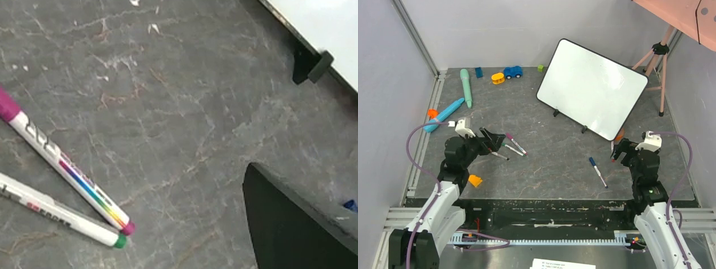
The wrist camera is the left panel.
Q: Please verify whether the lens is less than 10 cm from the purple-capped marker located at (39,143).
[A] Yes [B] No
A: B
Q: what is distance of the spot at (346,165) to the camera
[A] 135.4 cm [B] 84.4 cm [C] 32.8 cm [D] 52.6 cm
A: D
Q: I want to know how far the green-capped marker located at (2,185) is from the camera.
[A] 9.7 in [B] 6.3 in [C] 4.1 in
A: A
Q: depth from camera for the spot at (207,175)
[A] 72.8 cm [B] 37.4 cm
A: B
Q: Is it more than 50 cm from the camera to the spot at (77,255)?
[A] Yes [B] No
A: B
